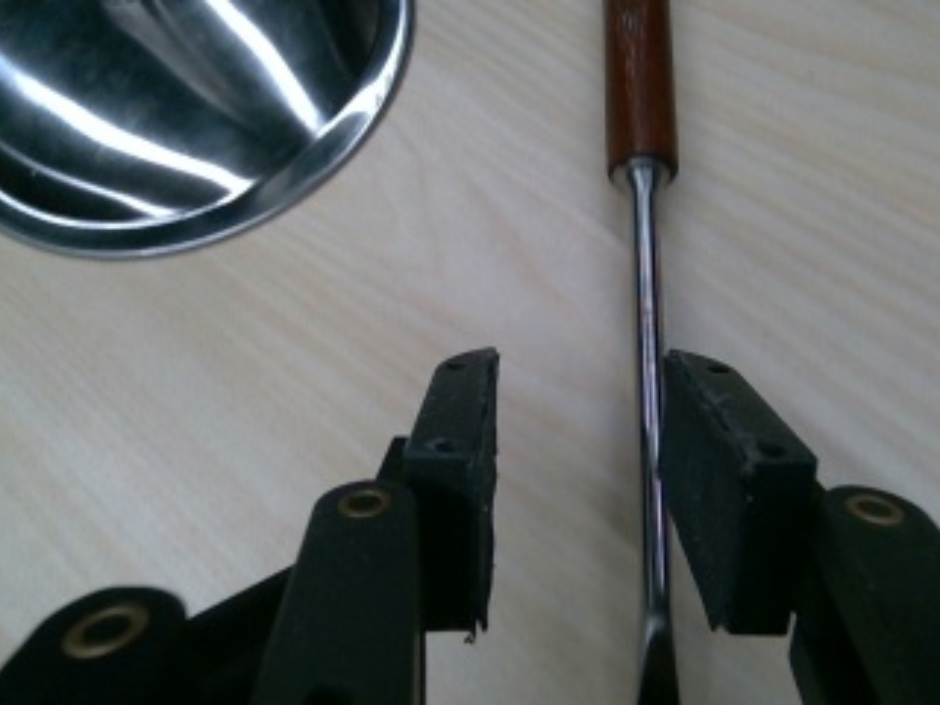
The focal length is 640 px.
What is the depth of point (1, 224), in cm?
17.6
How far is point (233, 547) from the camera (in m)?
0.15
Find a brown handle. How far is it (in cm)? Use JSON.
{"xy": [627, 66], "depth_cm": 16.4}
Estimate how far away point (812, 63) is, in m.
0.18
